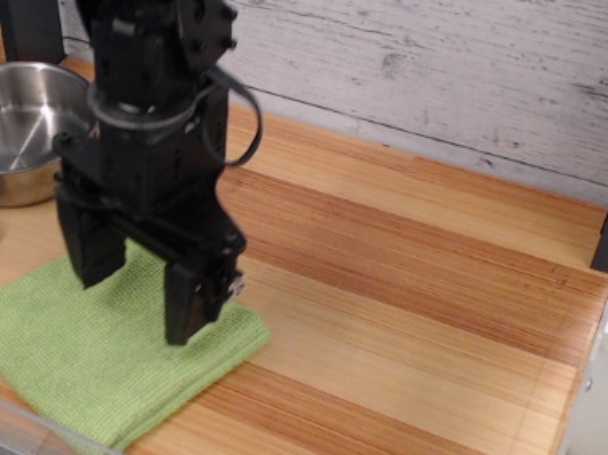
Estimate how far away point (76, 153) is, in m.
0.408
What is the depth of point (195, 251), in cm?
38.1
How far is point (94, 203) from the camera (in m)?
0.417
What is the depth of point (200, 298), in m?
0.390
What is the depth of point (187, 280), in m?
0.379
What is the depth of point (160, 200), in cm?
38.1
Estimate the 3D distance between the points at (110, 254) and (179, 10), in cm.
15.2
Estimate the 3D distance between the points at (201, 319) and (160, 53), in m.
0.128
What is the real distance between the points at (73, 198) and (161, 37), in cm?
10.3
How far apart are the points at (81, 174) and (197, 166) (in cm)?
5.6
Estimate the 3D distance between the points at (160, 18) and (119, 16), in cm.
1.4
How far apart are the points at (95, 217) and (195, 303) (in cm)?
6.6
